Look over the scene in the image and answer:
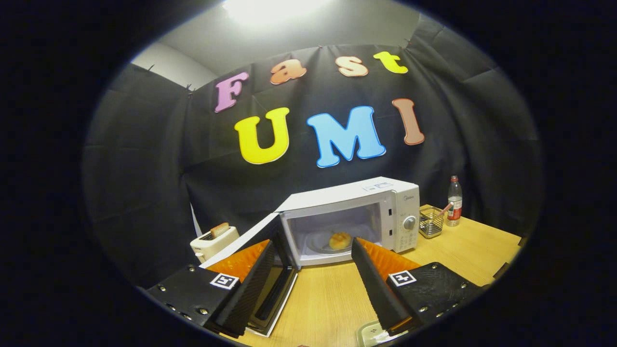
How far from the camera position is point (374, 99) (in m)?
0.676

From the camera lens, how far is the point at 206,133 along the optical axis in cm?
75.2

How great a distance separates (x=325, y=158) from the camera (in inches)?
28.60

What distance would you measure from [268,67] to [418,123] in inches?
38.71

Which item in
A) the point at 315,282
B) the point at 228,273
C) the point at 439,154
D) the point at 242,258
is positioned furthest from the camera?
the point at 439,154

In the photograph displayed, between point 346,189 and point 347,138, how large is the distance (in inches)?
13.22

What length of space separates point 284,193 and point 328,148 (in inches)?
12.65

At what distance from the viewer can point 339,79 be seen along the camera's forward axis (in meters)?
0.689

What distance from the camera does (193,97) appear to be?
0.768 m

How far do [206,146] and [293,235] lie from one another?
2.528ft

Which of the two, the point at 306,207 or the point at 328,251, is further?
the point at 328,251

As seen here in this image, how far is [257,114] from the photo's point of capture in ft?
2.441

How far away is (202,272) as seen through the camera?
62 mm

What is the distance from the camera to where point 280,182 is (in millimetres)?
744

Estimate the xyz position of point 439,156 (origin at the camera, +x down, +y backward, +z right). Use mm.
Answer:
(-142, -640, 685)

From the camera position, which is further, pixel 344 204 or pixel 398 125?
pixel 398 125

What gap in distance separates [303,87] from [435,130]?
77.1cm

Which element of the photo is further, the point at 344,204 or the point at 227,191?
the point at 227,191

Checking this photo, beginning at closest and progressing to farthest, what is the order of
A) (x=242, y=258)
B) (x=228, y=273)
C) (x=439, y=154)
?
(x=228, y=273) → (x=242, y=258) → (x=439, y=154)

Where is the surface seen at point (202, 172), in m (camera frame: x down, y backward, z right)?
(-0.049, -0.733, -0.626)

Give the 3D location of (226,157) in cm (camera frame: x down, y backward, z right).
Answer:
(-13.7, -74.0, -46.0)

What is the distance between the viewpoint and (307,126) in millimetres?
723

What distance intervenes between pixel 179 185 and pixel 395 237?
3.445 ft
